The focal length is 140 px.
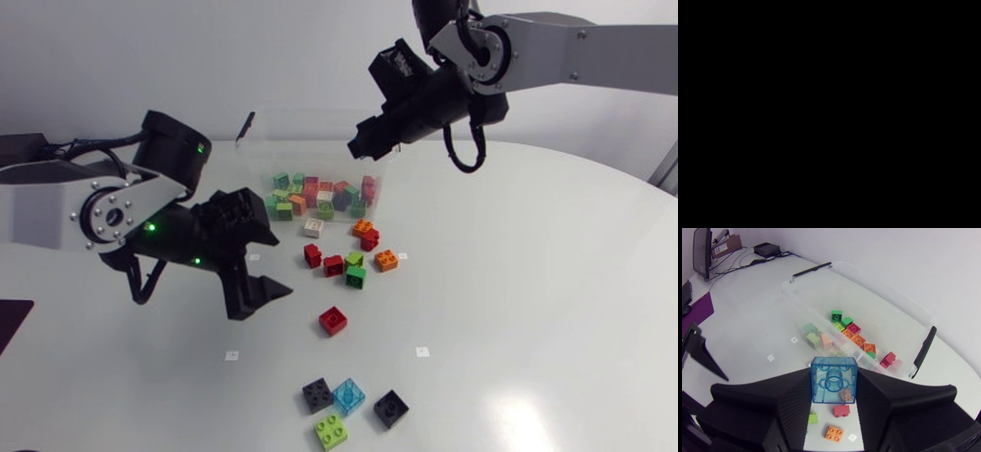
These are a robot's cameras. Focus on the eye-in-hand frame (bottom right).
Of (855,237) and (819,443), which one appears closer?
(819,443)

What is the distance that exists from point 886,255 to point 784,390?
0.535 meters

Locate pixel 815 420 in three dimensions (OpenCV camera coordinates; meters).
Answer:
(-0.032, 0.159, 0.248)

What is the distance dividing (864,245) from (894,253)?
129mm

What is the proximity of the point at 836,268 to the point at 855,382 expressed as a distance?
0.316m

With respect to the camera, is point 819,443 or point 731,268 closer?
point 819,443

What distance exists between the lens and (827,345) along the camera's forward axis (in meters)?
0.272

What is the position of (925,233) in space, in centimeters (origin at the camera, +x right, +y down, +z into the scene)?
(28.7, -32.1, 26.6)

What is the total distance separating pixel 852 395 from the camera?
9.3cm

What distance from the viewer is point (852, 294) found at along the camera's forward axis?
1.172 feet

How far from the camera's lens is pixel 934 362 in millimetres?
366

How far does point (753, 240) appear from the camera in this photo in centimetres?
105.0

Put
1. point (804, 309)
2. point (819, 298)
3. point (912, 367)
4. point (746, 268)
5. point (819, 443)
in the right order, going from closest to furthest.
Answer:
point (912, 367) → point (804, 309) → point (819, 443) → point (819, 298) → point (746, 268)

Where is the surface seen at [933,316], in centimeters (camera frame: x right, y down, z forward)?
(20.4, -4.4, 22.8)

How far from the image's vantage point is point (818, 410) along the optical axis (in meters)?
0.287

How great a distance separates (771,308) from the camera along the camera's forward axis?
46.1cm

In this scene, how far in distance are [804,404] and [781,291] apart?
234 millimetres

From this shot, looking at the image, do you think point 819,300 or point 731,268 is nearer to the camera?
point 819,300

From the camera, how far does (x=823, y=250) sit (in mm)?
601

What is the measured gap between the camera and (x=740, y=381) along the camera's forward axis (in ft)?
1.000

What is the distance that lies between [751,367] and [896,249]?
58.5 cm

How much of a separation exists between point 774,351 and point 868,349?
252 millimetres

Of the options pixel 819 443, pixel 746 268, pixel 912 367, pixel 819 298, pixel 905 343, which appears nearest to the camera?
pixel 912 367
